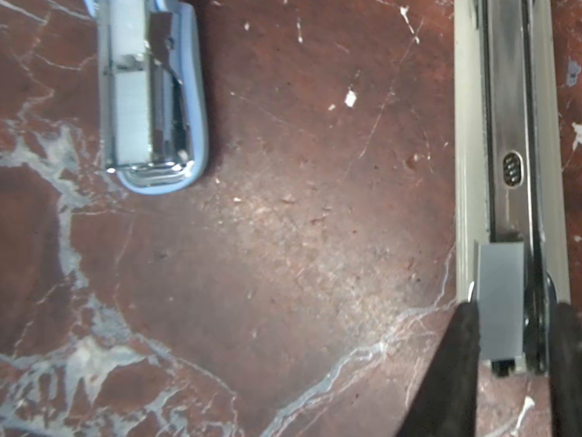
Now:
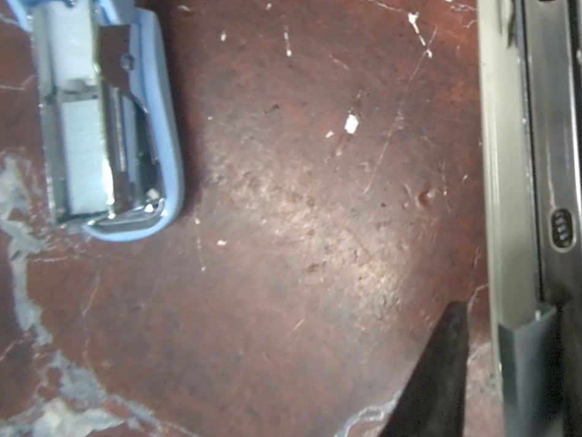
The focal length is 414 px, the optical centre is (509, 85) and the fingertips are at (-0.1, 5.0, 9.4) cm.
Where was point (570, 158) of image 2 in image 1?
[519, 110]
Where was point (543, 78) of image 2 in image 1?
[500, 47]
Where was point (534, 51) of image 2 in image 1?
[493, 26]
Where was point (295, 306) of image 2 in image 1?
[298, 255]
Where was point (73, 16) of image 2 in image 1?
[130, 4]
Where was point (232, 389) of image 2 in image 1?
[239, 330]
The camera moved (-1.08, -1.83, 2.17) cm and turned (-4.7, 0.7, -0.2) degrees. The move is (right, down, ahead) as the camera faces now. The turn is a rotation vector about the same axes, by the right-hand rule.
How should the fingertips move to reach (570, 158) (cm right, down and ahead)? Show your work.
In image 1: (519, 110)
Lens distortion: small
Without the rotation = (519, 110) rotated by (4.7, -0.7, 0.2) degrees = (514, 76)
Shift in y = 76 - 158 = -82 px
Pixels from centre = 76 - 85 = -9 px
Depth = (focal length * move down - pixels from centre * move ahead) / shift = (414 * (-1.83) - (-9) * 2.17) / (-82) = (-757.62 - (-19.53)) / (-82) = -738.09 / (-82) = 9.0 cm
Right of the camera = (x - centre x) * depth / focal length = (570 - 509) * 9.0 / 414 = 1.3 cm
Down from the camera = (y - centre y) * depth / focal length = (158 - 85) * 9.0 / 414 = 1.6 cm
Offset = (right, down, depth) - fingertips = (1.3, 1.6, 9.0) - (-0.1, 5.0, 9.4) = (1.4, -3.4, -0.4) cm
If I closed now, would that point be between the fingertips? no
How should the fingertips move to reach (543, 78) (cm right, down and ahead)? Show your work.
In image 1: (500, 47)
Lens distortion: small
Without the rotation = (500, 47) rotated by (4.7, -0.7, 0.2) degrees = (495, 12)
Shift in y = 12 - 78 = -66 px
Pixels from centre = 12 - 85 = -73 px
Depth = (focal length * move down - pixels from centre * move ahead) / shift = (414 * (-1.83) - (-73) * 2.17) / (-66) = (-757.62 - (-158.41)) / (-66) = -599.21 / (-66) = 9.1 cm
Right of the camera = (x - centre x) * depth / focal length = (543 - 509) * 9.1 / 414 = 0.7 cm
Down from the camera = (y - centre y) * depth / focal length = (78 - 85) * 9.1 / 414 = -0.2 cm
Offset = (right, down, depth) - fingertips = (0.7, -0.2, 9.1) - (-0.1, 5.0, 9.4) = (0.8, -5.2, -0.3) cm
If I closed now, would that point be between the fingertips? no
